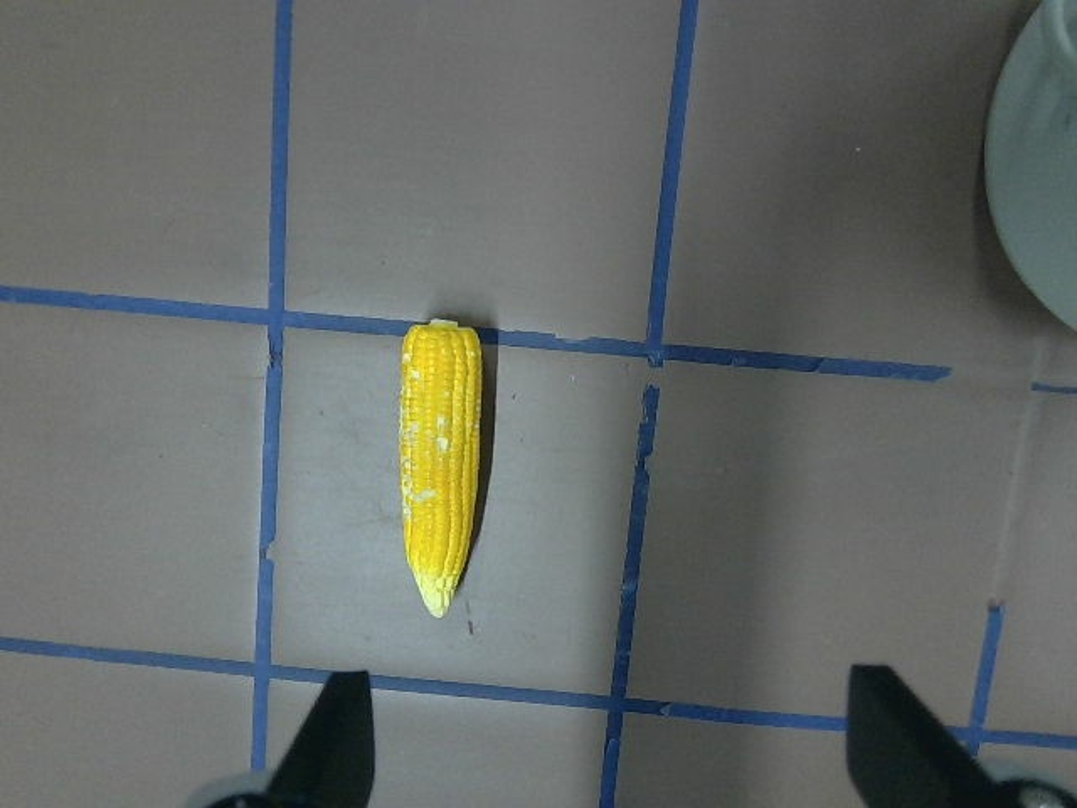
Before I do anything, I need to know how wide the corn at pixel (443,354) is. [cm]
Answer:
4.6 centimeters
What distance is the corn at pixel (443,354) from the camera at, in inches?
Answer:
18.2 inches
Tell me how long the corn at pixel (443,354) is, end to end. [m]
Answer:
0.192 meters
